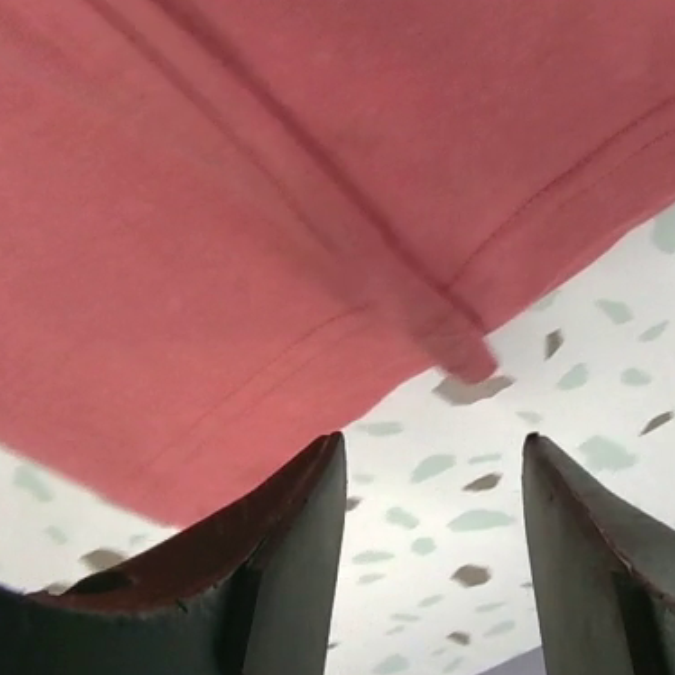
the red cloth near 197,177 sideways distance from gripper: left by 5 cm
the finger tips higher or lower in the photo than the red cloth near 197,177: lower
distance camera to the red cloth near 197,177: 15 cm
